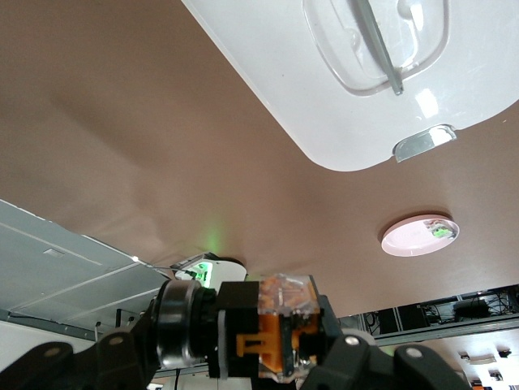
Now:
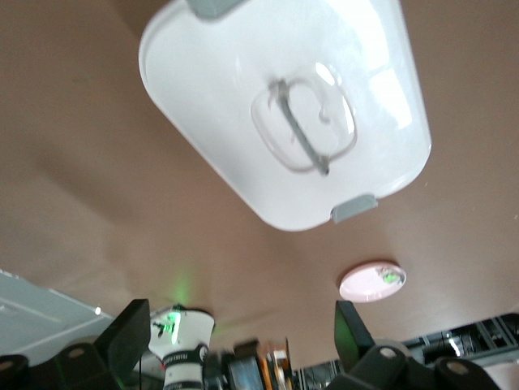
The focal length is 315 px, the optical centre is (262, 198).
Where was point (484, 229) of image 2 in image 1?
out of view
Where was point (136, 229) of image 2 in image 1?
[164, 173]
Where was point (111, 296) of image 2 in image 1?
[143, 243]
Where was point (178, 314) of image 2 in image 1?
[210, 263]
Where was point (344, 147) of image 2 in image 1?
[426, 54]
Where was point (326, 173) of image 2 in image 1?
[398, 92]
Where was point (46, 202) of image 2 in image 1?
[67, 142]
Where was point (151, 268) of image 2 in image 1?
[181, 215]
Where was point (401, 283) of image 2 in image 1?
[453, 238]
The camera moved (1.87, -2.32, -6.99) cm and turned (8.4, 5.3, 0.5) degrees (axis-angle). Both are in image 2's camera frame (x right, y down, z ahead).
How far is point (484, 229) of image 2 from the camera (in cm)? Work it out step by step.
In image 1: out of view, so can't triangulate
Estimated depth ≈ 75.6 cm
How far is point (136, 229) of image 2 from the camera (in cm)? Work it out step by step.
In image 1: (164, 173)
Lens distortion: small
With the camera's turn undone = (164, 173) rotated by (-8.4, -5.3, -0.5) degrees = (131, 220)
Shift in y = 220 − 229 = -9 px, too small to triangulate
Estimated depth ≈ 65.7 cm
